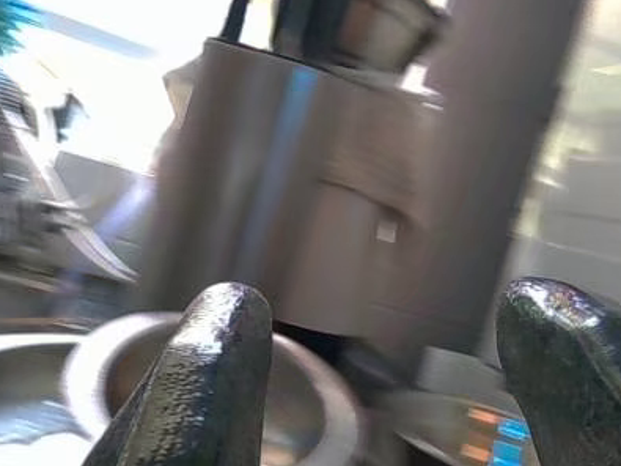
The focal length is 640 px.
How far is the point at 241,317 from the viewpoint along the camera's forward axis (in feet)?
0.283

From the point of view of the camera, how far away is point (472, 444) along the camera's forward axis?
36.5 cm

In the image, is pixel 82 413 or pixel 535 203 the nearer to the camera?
pixel 82 413

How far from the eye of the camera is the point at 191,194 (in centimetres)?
43.3

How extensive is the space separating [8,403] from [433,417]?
22.9cm

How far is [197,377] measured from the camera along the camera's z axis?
68mm

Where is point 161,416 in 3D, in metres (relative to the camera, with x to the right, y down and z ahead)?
(-0.015, 0.018, 0.063)

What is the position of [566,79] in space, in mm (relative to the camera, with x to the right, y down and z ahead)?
(262, -157, 647)

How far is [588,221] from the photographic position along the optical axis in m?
0.561

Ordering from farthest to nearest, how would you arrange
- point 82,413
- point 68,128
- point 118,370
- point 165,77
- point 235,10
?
point 68,128, point 165,77, point 235,10, point 118,370, point 82,413

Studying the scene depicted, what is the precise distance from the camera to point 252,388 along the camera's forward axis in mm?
81

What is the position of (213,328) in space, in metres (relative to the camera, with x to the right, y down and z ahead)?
(-0.012, 0.012, 0.079)

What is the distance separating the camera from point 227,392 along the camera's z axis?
67 mm

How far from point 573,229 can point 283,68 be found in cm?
31.7

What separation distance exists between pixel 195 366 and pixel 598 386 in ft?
0.146

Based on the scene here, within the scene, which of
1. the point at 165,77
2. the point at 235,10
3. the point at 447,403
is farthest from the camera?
the point at 165,77

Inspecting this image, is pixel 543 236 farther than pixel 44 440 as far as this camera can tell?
Yes

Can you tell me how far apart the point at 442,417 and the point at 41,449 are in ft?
0.752

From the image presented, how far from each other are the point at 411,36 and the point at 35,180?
1.166 feet

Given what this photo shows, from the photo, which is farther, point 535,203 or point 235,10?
point 535,203

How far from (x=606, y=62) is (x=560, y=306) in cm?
59.9

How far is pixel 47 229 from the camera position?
1.664ft

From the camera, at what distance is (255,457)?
0.276ft
